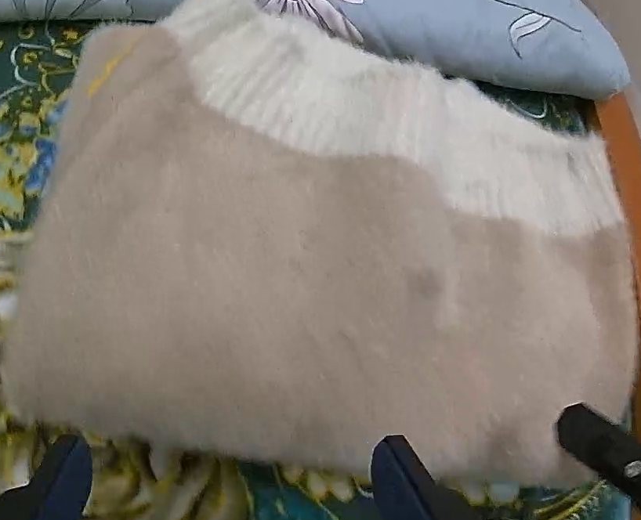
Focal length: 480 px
Compute the depth of pixel (542,220) in camera coordinates. Report lengths in millimetres. 220 mm.
I'm trying to tell which is farther from the camera, pixel (301,498) or pixel (298,359). Pixel (301,498).
Could you work out the distance between pixel (547,376) and pixel (542,220)? Report lengths in millimetres. 74 mm.
From the camera, how far is pixel (251,51)? Report lengths in millimetres. 199 mm.
